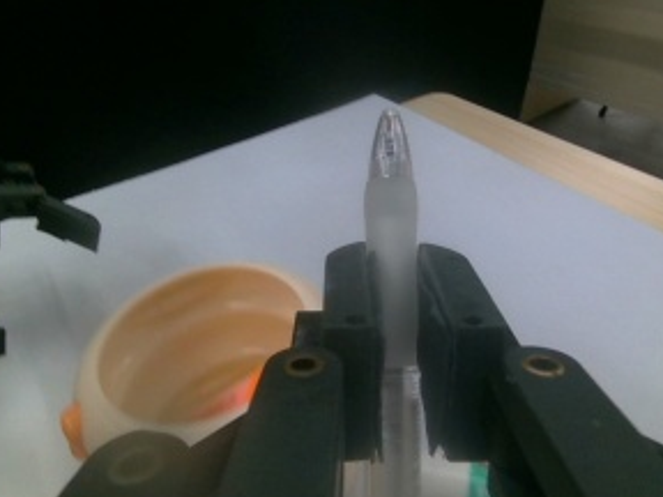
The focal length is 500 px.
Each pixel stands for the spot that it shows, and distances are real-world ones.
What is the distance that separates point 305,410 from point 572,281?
0.308m

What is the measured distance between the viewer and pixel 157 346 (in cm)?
22.4

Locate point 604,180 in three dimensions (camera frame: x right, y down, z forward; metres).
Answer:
(0.250, -0.062, 0.450)

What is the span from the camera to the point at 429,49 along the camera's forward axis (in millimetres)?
1055

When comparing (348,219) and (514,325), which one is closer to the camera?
(514,325)

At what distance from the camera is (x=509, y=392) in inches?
2.54

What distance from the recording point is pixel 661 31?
50.61 inches

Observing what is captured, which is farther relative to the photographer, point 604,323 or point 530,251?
point 530,251

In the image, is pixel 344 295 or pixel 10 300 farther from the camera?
pixel 10 300

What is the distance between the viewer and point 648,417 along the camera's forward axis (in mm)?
243

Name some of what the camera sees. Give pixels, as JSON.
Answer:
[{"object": "frosted clear pen", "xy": [390, 226]}]

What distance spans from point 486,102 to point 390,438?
4.168 feet

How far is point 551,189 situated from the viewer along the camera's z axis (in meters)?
0.407

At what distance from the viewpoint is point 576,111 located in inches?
75.53

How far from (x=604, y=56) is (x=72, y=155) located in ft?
4.701

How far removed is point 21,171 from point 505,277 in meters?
0.317

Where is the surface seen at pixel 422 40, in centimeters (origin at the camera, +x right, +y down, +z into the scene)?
(19.0, -43.4, 103.8)

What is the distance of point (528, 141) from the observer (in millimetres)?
521
